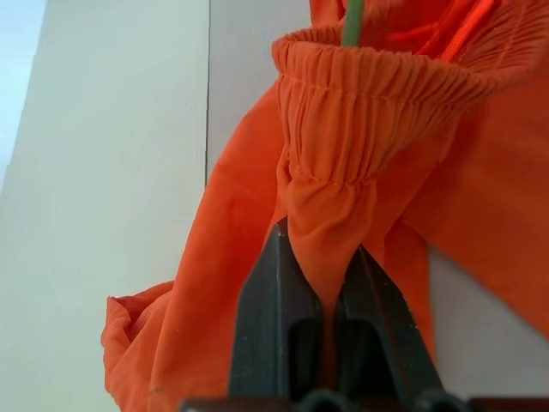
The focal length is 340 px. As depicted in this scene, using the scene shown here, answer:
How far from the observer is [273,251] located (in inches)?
2.66

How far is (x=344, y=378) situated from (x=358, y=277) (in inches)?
0.75

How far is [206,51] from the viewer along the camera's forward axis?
1.078ft

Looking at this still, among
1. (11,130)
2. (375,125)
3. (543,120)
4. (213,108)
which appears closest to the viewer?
(375,125)

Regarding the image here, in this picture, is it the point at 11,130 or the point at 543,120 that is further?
the point at 11,130

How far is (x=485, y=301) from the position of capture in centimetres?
15.8

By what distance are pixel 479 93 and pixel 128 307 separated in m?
0.176

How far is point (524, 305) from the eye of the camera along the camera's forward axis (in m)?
0.149

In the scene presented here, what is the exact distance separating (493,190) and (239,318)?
143mm

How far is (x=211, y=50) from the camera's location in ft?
1.066

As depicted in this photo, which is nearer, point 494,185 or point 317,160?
point 317,160

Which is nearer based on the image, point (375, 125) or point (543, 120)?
point (375, 125)

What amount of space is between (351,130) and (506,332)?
0.485 ft

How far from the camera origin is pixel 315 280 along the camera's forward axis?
63mm

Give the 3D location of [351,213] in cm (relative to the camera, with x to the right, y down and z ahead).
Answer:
(1.4, 0.1, 6.3)

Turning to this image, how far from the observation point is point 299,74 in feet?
0.199

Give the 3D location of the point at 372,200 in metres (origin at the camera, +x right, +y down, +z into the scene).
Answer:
(0.019, -0.001, 0.065)

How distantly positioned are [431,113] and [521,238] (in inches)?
4.71

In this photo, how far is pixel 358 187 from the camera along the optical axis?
0.063 m

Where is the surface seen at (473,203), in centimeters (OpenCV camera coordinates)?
(9.2, -0.2, 15.5)

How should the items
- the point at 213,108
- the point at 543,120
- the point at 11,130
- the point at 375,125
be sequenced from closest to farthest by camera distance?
the point at 375,125 → the point at 543,120 → the point at 213,108 → the point at 11,130

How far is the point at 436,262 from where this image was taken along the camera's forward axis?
0.166m

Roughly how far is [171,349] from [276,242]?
4.7cm
